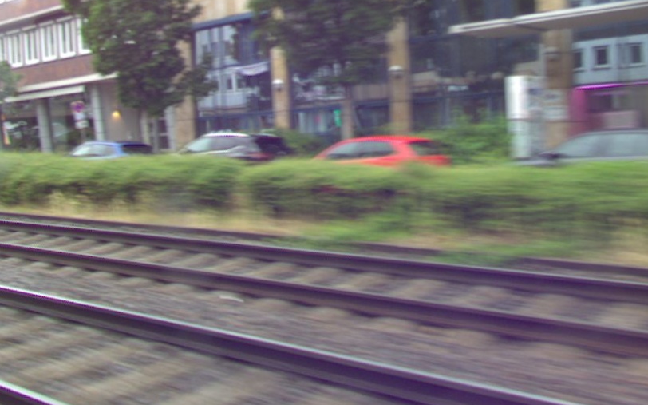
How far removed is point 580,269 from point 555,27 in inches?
531

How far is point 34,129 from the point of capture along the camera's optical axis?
38505mm

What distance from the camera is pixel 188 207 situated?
1300cm

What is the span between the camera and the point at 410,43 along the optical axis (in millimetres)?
23270

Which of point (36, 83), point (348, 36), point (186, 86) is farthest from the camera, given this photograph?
point (36, 83)

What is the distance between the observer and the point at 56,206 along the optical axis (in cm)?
1437

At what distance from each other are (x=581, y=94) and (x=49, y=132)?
25.0 m

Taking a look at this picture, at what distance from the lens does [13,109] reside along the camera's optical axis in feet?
132

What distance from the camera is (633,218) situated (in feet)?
25.9

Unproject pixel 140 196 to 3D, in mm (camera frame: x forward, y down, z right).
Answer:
(13285, -106, -3065)

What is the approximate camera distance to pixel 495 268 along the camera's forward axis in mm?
8645

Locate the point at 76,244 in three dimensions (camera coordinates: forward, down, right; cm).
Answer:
(1132, 57, -352)

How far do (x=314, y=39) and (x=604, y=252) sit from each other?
14.4m

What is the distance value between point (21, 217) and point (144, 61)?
41.2ft

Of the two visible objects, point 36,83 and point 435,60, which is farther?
point 36,83

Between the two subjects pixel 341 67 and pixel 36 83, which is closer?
pixel 341 67

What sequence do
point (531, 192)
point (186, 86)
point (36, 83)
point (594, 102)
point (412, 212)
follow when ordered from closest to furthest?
point (531, 192), point (412, 212), point (594, 102), point (186, 86), point (36, 83)

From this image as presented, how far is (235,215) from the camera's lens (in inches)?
486

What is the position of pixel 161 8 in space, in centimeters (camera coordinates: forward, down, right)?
(2512, -607, -523)

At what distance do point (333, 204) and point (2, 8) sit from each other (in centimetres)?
3299

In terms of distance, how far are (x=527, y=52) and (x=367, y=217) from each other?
12282 mm

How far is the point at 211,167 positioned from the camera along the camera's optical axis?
12652 millimetres

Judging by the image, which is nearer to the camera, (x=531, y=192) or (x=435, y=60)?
(x=531, y=192)
